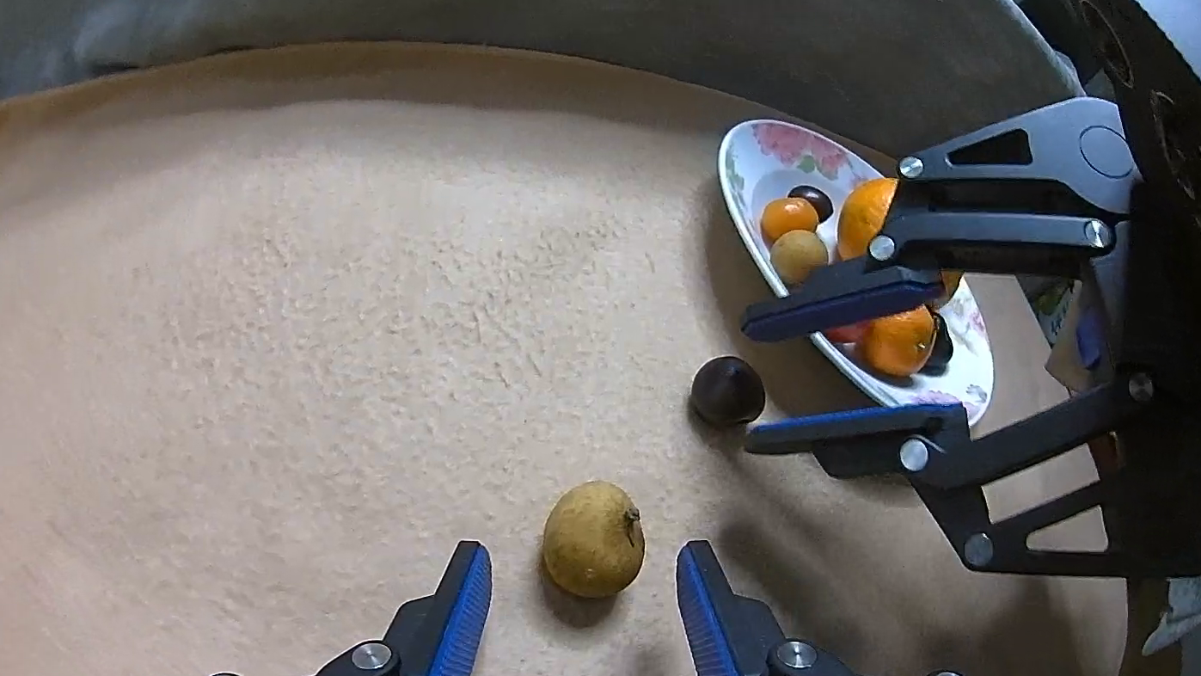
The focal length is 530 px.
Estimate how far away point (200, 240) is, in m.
0.140
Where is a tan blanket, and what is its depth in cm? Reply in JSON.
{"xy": [252, 328], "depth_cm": 13.6}
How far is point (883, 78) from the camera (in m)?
0.244
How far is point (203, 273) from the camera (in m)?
0.136
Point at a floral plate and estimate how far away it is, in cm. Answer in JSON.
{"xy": [745, 150], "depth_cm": 21.5}
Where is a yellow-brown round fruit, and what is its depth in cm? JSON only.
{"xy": [595, 538], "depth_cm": 12.3}
